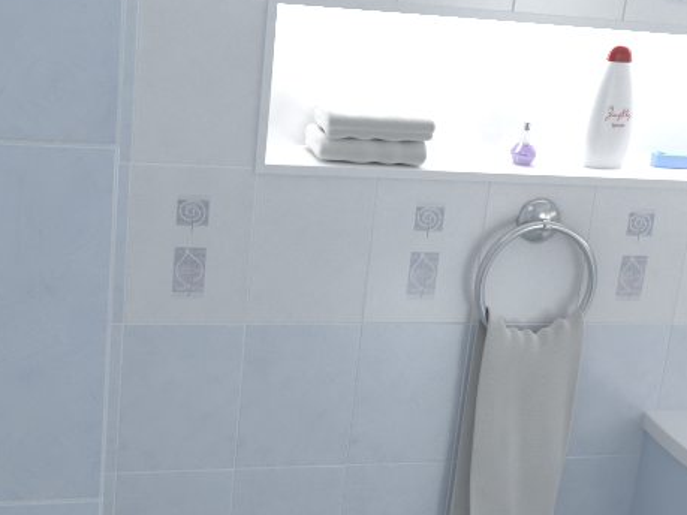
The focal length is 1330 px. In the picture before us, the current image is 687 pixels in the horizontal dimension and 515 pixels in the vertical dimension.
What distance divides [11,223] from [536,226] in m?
1.85

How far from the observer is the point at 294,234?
9.01 feet

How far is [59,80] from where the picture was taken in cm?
111

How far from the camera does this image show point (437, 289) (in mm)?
2875

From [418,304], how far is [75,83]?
5.95 feet

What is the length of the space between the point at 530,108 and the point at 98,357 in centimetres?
199

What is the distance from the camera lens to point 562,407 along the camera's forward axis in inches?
117

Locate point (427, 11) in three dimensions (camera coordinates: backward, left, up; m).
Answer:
(-2.68, -0.17, 0.49)

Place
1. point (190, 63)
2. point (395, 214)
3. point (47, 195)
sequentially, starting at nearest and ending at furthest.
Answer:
point (47, 195), point (190, 63), point (395, 214)

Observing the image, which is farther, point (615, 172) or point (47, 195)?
point (615, 172)

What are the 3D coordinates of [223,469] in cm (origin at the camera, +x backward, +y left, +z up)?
(-286, 26, -46)

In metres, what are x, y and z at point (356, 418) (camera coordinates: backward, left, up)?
(-2.91, -0.03, -0.35)

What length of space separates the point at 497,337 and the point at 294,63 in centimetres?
73

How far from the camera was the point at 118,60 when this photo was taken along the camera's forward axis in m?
1.12

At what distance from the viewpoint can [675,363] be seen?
310 centimetres

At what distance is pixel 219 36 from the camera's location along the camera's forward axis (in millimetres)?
2586

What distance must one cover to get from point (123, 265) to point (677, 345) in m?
1.31

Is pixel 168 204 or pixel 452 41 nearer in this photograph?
pixel 168 204

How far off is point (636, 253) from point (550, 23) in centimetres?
58

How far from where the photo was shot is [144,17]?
254cm

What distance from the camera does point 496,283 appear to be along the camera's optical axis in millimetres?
2910

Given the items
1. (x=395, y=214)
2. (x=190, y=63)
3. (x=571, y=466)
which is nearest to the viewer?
(x=190, y=63)
